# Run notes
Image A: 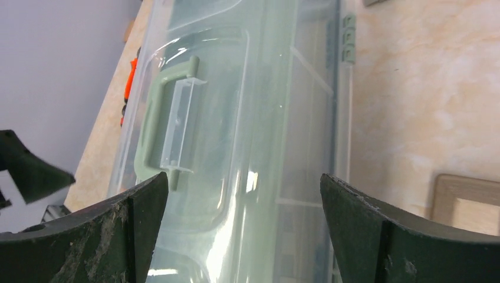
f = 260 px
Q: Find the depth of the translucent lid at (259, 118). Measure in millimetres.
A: 175mm
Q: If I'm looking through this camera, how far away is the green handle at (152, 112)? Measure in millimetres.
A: 226mm
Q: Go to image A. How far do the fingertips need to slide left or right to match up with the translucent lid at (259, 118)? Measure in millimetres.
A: Right: 11mm
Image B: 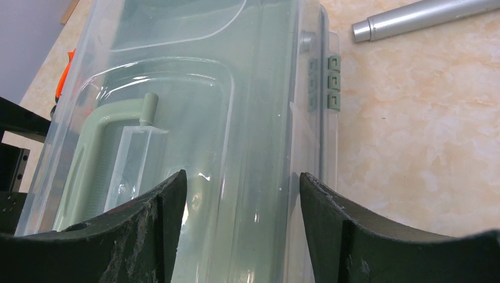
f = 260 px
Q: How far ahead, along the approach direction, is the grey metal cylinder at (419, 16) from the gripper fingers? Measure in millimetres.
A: 251mm
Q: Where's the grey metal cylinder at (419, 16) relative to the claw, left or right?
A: Right
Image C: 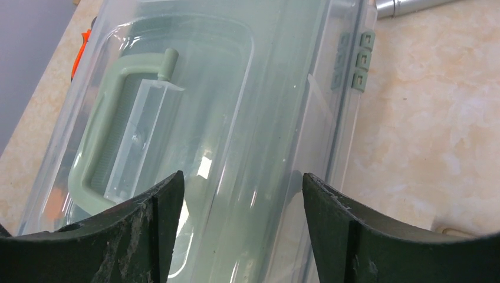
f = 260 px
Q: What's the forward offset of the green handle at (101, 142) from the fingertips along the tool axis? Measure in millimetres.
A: 31mm
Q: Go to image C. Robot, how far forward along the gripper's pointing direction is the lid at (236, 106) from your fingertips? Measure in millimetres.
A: 32mm
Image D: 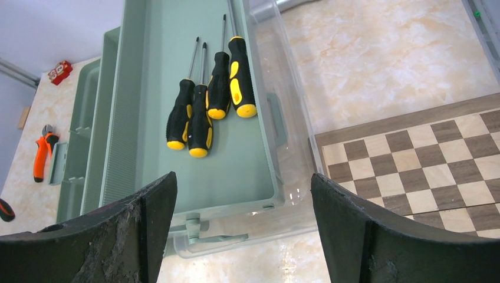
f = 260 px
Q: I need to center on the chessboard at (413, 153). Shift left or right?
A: Right
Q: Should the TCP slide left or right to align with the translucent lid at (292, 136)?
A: Right
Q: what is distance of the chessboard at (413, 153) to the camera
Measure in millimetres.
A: 360mm
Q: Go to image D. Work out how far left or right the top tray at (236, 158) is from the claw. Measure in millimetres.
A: Left: 10mm
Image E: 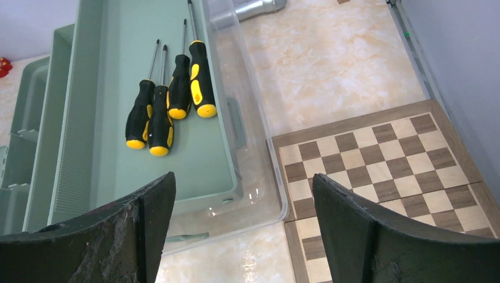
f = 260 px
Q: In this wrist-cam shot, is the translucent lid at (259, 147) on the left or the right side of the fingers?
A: Right
